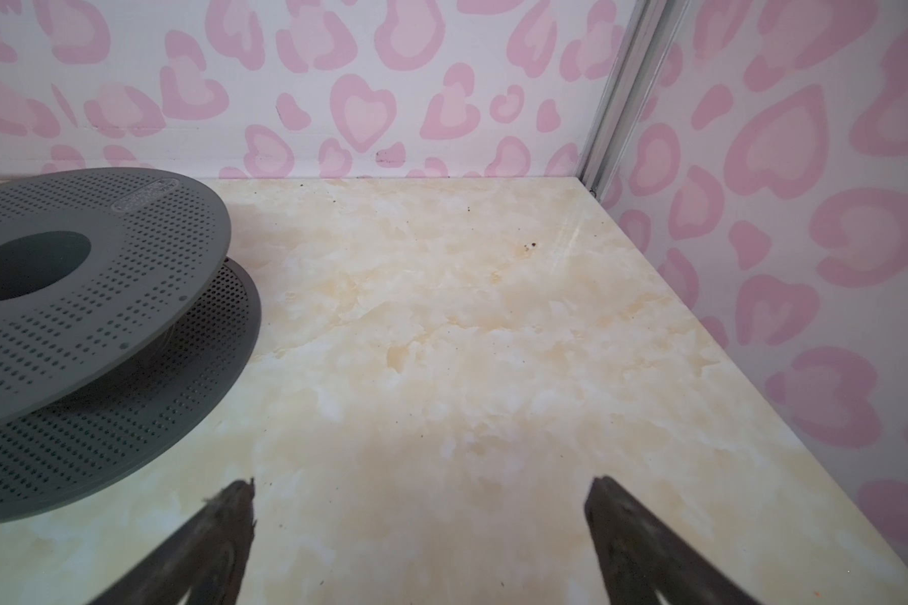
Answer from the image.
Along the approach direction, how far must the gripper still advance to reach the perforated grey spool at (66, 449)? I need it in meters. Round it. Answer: 0.07 m
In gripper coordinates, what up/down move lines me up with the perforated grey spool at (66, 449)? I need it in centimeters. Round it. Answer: 6 cm down
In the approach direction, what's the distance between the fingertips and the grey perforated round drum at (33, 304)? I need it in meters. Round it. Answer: 0.08 m
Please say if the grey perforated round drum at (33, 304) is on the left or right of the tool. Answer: left
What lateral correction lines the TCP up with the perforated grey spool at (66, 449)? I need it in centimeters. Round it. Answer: 18 cm to the left
